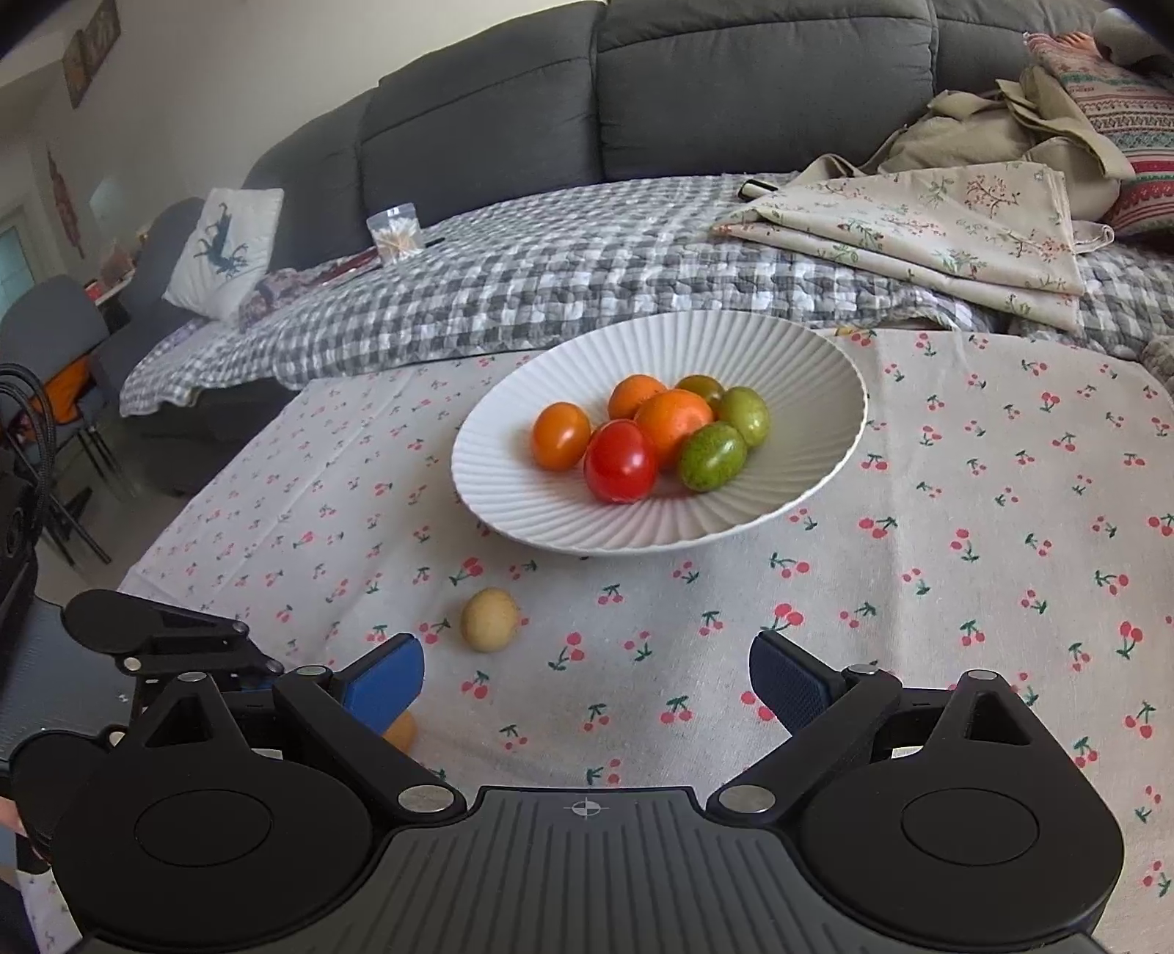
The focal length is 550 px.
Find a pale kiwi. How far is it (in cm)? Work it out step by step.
Pixel: (490, 618)
Edges: (461, 636), (517, 606)
Apparent size = sqrt((517 - 461)^2 + (636 - 606)^2) = 64 px
Real size ≈ 2.7 cm
Depth = focal length * real size / apparent size = 550 * 2.7 / 64 = 23.2 cm
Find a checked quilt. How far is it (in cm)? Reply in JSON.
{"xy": [514, 294], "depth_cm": 45.8}
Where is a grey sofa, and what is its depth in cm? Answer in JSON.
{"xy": [661, 96], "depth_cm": 69.1}
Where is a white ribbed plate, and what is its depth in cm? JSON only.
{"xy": [808, 353], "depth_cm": 27.7}
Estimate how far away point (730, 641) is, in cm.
20.1
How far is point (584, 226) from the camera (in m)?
0.519
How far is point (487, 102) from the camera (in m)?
0.826
